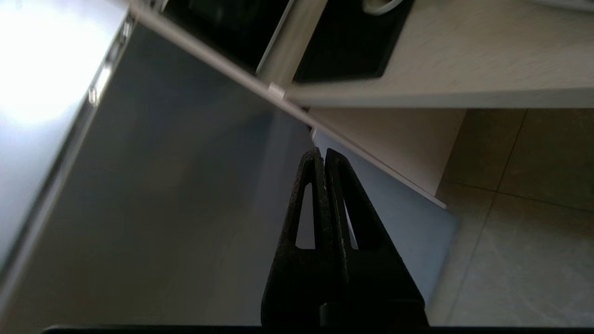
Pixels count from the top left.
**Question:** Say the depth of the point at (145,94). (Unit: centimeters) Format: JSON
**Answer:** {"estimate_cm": 53.8}

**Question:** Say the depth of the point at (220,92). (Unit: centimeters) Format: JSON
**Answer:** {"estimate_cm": 62.0}

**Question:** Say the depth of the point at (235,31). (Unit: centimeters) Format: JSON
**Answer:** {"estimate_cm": 72.6}

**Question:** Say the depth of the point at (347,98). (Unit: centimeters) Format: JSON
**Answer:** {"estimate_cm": 58.5}

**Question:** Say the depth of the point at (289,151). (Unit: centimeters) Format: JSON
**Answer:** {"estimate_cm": 72.6}

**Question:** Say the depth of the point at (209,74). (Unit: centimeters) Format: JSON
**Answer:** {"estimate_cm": 60.2}

